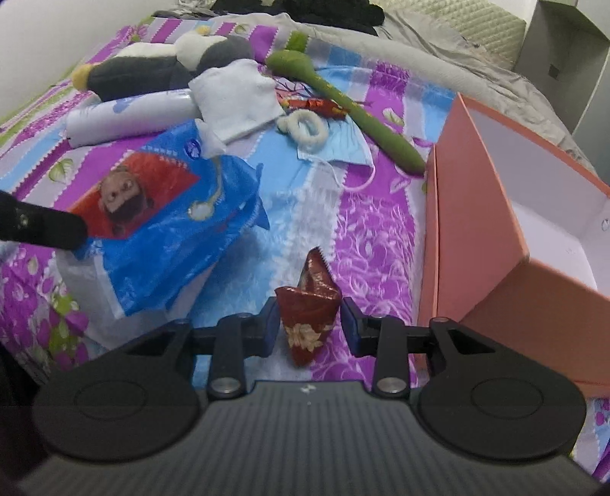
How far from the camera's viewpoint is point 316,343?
15.9 cm

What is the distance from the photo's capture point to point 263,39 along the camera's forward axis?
0.56 meters

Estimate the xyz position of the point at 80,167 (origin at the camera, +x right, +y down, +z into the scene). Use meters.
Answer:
(-0.282, -0.087, 0.258)

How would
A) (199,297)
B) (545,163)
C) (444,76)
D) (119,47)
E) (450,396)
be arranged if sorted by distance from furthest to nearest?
1. (119,47)
2. (444,76)
3. (545,163)
4. (199,297)
5. (450,396)

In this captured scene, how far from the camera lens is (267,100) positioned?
1.150 ft

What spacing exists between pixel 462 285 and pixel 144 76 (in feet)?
1.56

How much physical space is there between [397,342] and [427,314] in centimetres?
11.2

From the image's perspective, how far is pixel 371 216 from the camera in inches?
10.08

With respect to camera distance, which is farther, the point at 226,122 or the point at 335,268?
the point at 226,122

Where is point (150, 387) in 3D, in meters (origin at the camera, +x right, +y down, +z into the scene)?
(-0.039, 0.037, 0.054)

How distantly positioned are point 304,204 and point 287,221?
0.082 ft

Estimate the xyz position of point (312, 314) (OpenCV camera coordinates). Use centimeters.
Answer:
(0.2, 4.4, 15.8)

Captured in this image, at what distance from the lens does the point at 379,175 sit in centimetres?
33.1

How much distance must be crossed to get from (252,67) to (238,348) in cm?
38.6

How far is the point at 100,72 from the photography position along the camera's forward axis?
28.7cm

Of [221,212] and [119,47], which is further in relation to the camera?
[119,47]

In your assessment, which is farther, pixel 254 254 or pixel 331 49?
pixel 331 49

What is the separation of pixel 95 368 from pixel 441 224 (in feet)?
0.83

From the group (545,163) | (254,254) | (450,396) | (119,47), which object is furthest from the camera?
(119,47)

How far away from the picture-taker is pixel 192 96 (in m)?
0.33

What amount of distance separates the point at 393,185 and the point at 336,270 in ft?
0.49

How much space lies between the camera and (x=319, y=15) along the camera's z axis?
78.0 cm

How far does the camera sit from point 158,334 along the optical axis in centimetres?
8.3
